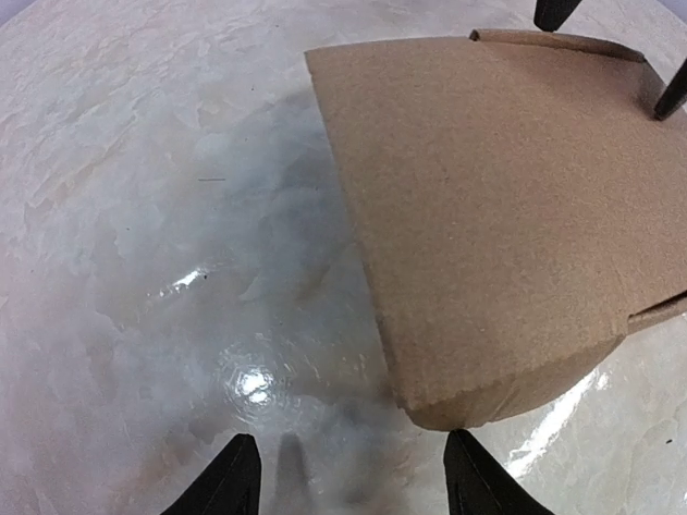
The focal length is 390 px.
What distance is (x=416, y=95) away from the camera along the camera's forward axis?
101 mm

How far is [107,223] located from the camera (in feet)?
0.502

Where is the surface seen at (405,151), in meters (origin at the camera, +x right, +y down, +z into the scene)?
(0.015, -0.026, 0.091)

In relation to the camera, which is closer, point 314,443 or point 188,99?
point 314,443

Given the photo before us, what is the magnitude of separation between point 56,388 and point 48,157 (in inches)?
5.08

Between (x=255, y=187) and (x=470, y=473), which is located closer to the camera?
(x=470, y=473)

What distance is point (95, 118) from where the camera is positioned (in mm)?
178

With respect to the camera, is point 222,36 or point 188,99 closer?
point 188,99

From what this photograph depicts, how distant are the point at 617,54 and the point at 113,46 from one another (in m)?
0.296

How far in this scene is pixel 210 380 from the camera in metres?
0.130

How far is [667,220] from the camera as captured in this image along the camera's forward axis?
0.083 meters

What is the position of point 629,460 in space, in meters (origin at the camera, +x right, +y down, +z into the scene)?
(0.122, 0.086, 0.116)

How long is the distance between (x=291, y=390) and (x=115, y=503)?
3.41 inches

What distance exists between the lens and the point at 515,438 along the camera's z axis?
12.2 centimetres

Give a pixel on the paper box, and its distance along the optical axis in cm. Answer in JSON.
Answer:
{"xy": [507, 206], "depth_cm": 8.4}

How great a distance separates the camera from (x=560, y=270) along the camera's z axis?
0.251 feet

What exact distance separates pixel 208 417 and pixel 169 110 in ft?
0.496

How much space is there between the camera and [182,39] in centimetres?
20.3
